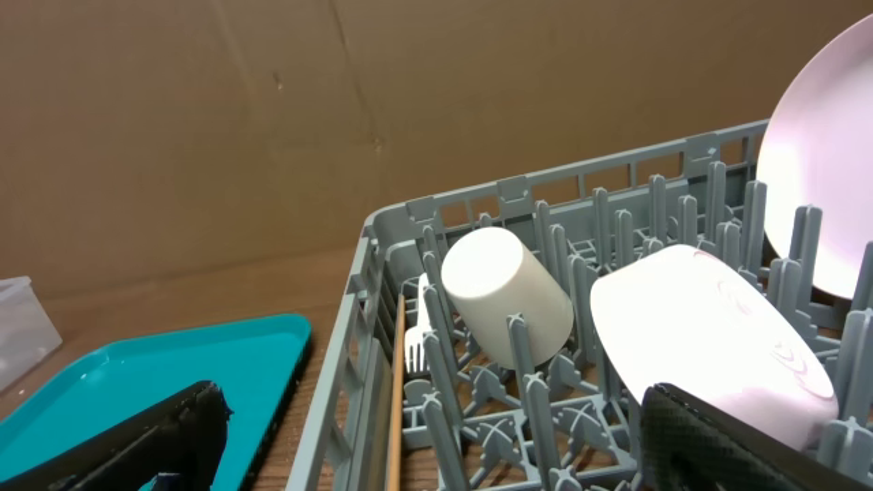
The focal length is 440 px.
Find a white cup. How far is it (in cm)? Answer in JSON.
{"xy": [498, 284], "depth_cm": 27.5}
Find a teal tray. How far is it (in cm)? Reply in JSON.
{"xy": [247, 353], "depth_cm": 46.1}
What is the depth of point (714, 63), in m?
0.511
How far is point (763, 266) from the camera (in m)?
0.364
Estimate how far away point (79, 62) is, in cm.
57.2
